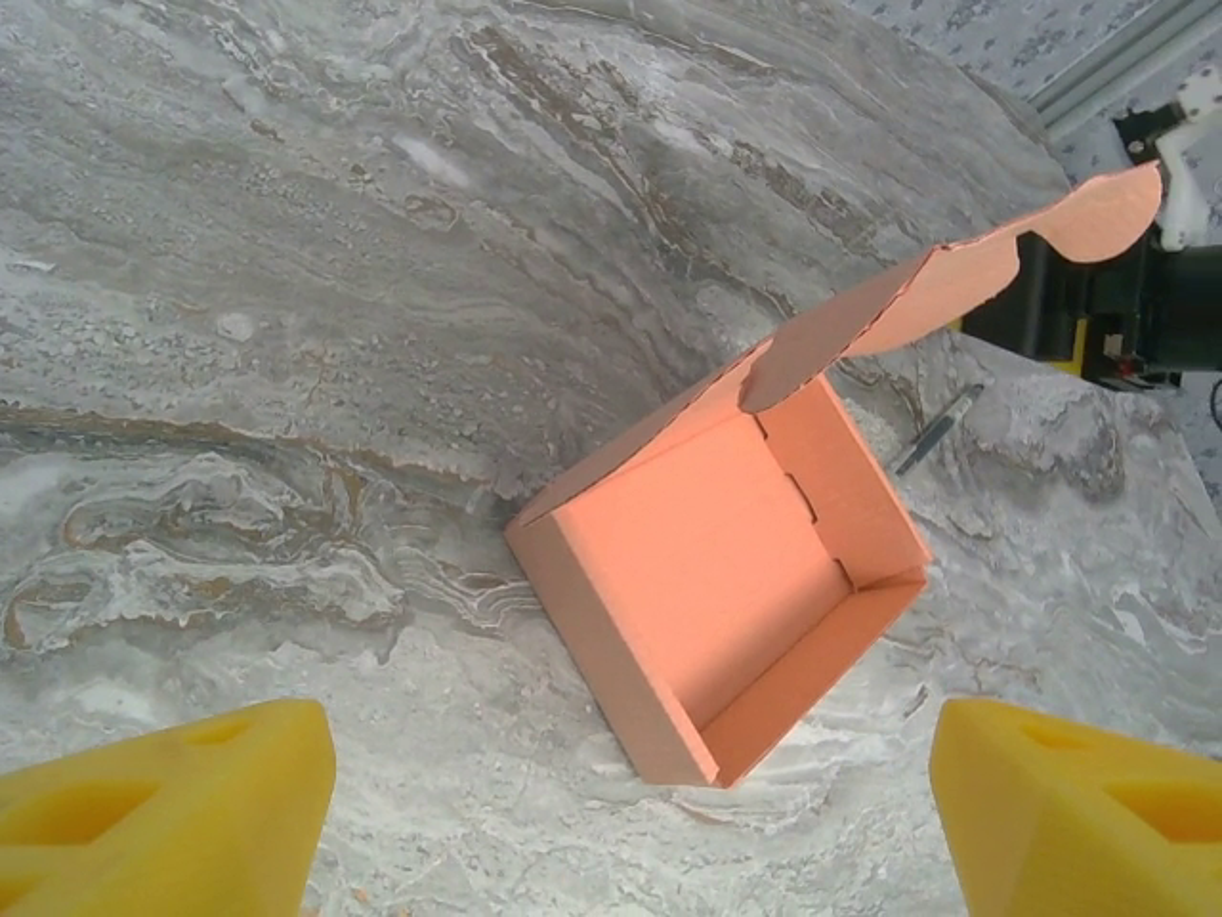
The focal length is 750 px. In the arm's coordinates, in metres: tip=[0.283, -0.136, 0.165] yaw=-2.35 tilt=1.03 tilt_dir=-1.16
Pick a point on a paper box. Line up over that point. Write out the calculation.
Paper box: at (722, 558)
Spot straight below the gripper: (341, 792)
Offset right in the image ≈ 0.139 m
Offset up in the image ≈ 0.095 m
Image right, in the arm's axes = (cos(yaw), sin(yaw)) = (cos(-2.35), sin(-2.35)) = (-0.703, -0.711)
Image up, in the arm's axes = (-sin(yaw), cos(yaw)) = (0.711, -0.703)
Move = offset right * image right + offset up * image up = 0.139 * (-0.703, -0.711) + 0.095 * (0.711, -0.703) = (-0.030, -0.166) m
Goal = tip + move = (0.283, -0.136) + (-0.030, -0.166) = (0.253, -0.302) m
Length of the move = sqrt((-0.030)^2 + (-0.166)^2) = 0.169 m
Lined up before moving (within 0.02 m)? 0.169 >= 0.02, so no
